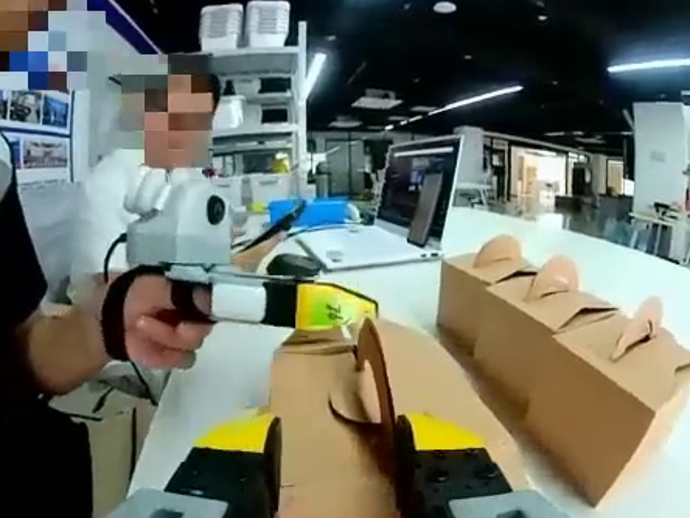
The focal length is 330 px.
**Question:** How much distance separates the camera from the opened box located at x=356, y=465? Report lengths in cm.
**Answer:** Approx. 9.8 centimeters

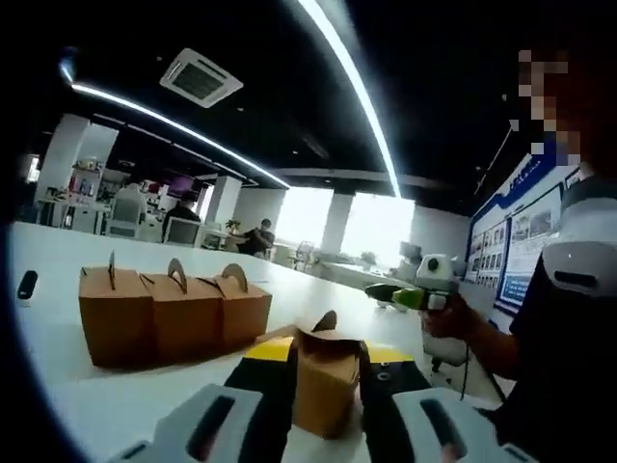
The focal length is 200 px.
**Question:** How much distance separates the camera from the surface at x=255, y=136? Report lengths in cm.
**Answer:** Approx. 308.5 centimeters

